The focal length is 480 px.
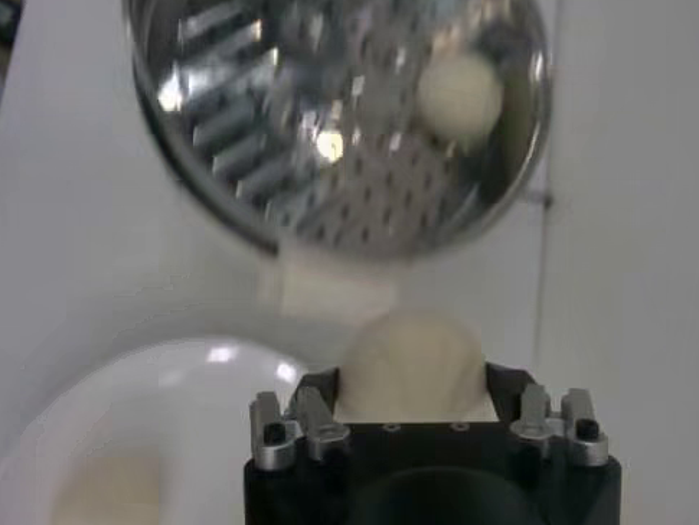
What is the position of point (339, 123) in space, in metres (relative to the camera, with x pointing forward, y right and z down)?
(0.383, -0.007, -0.111)

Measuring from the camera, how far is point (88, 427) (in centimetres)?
42.4

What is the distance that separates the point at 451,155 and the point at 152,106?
23.6 cm

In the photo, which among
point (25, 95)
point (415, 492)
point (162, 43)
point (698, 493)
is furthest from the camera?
point (25, 95)

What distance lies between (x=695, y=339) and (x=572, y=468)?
37.2 centimetres

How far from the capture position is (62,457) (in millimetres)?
415

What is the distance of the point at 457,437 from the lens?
15.2cm

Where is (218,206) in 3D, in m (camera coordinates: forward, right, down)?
(0.331, -0.088, -0.037)

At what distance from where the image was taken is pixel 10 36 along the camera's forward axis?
3.612ft

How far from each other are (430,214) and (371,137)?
0.261 ft

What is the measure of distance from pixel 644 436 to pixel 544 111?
32.6 cm

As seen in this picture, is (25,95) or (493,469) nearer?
(493,469)

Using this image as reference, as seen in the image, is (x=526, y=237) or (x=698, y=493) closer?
(x=698, y=493)

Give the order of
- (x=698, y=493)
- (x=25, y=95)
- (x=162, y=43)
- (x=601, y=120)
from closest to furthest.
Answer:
(x=162, y=43)
(x=698, y=493)
(x=25, y=95)
(x=601, y=120)

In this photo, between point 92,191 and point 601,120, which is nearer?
point 92,191

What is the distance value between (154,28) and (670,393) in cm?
52.7

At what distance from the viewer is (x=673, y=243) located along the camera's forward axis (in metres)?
0.450

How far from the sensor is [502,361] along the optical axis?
56.9cm

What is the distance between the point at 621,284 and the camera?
49.4cm

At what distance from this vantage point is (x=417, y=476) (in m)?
0.134

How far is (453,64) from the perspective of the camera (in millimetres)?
392

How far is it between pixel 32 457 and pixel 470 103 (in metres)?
0.460

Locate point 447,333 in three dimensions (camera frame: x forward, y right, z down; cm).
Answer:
(22.3, 4.7, 3.4)
